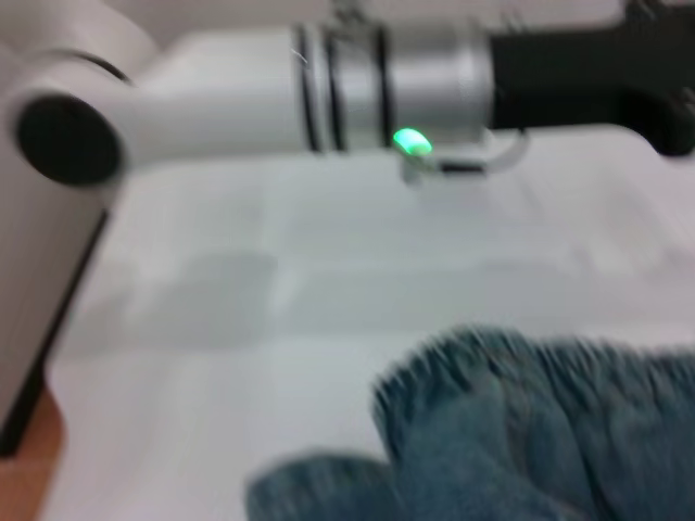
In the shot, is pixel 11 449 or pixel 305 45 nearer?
pixel 305 45

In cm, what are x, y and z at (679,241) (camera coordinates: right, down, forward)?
(20.1, -1.3, 41.0)

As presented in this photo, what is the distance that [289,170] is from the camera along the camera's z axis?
50.2 centimetres

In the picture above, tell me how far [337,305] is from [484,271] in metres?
0.092

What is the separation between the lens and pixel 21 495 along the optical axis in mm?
1060

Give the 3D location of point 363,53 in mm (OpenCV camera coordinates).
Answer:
(4, -91, 288)

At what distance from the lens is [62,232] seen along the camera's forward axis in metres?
1.425

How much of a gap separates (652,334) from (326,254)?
0.190m

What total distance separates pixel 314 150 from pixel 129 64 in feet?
0.306

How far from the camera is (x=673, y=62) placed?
0.883 feet

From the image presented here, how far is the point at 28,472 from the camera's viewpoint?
3.602ft

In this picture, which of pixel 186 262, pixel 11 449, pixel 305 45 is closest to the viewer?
pixel 305 45

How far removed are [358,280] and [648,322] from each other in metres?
0.159

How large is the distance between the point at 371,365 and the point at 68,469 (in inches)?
5.71

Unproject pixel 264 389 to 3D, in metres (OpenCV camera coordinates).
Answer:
(-0.044, 0.062, 0.322)

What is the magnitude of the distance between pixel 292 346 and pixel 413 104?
0.140m

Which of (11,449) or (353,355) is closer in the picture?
(353,355)

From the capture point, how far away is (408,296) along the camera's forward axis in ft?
1.231

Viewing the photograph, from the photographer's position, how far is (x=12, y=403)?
117.3 centimetres

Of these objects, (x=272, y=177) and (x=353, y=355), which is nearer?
(x=353, y=355)

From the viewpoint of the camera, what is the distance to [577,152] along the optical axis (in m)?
0.509

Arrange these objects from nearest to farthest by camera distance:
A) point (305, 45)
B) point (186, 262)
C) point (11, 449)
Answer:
point (305, 45), point (186, 262), point (11, 449)

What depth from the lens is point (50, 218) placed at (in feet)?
4.503
